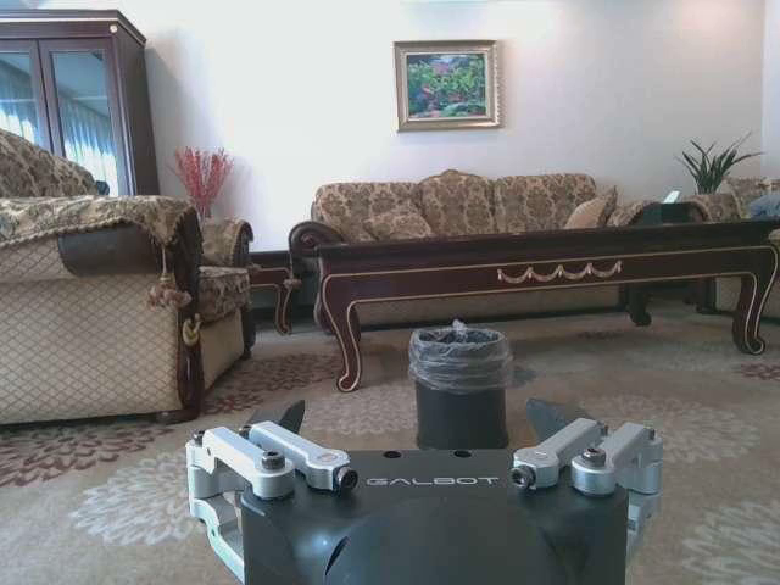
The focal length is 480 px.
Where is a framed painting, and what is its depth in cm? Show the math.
Pixel: (446, 85)
Opposite edges: (396, 86), (498, 83)
Span in the image = √((498 - 396)² + (86 - 83)²) = 102 px
Actual span ≈ 77.8 cm
Distance from the camera = focal length × actual span / span in the image = 480 × 77.8 / 102 = 366.1 cm
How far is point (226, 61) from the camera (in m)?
3.447
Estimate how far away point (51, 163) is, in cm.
182.7
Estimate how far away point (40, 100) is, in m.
2.987
